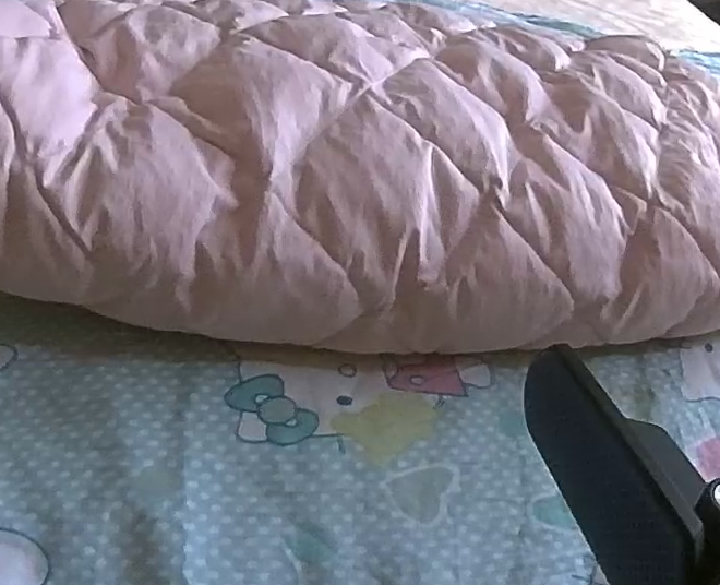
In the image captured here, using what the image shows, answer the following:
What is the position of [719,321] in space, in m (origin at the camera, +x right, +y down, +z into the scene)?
(0.209, 0.025, 0.350)

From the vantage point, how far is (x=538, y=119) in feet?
1.150

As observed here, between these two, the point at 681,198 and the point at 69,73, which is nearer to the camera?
the point at 69,73

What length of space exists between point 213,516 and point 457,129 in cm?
20.6

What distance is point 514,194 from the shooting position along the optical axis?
31.0 centimetres

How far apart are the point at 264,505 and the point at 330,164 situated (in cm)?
14.6

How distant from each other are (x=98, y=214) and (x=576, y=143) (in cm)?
24.4

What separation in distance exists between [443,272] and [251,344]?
9.5 centimetres

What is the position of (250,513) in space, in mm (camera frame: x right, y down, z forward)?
(-40, 88, 251)

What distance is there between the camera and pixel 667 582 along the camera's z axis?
0.075m

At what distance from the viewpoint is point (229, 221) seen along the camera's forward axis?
27.1 cm

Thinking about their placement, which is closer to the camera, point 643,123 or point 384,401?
point 384,401

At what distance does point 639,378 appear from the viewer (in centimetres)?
34.5

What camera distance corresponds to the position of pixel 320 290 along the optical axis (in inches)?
11.03

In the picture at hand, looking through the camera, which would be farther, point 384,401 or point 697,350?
point 697,350

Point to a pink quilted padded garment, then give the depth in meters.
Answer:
(357, 175), 0.288 meters

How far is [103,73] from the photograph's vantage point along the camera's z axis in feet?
0.920

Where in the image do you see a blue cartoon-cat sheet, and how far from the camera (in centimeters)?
(140, 492), 24.6 centimeters

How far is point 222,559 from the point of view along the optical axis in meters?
0.234
